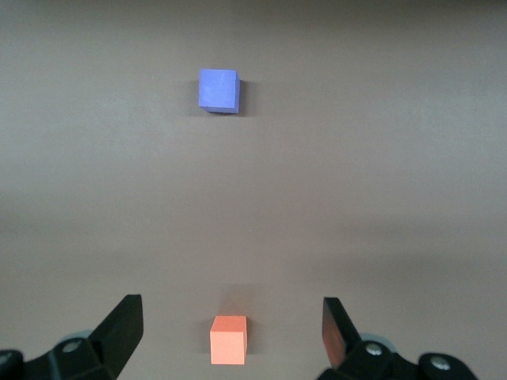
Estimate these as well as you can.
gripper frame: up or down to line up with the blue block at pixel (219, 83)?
Up.

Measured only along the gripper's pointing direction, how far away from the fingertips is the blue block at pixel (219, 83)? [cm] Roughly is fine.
About 35 cm.

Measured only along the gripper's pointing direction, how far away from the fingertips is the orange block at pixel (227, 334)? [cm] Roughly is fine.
About 36 cm.

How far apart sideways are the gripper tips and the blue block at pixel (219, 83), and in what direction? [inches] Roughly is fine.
Left 2 in.

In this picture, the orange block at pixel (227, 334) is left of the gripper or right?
Left.

